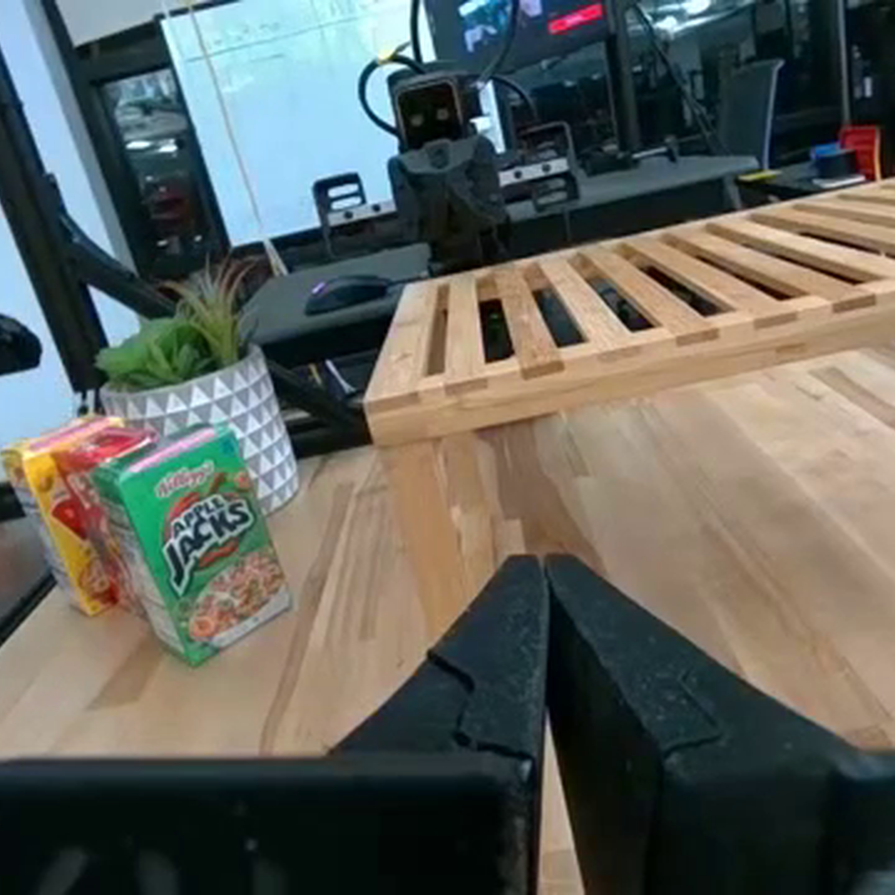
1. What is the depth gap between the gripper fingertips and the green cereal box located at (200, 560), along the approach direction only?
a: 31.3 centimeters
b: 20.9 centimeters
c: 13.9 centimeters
a
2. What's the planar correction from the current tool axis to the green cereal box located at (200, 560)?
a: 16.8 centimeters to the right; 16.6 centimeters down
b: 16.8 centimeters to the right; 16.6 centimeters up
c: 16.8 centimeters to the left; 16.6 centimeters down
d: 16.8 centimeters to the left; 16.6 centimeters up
c
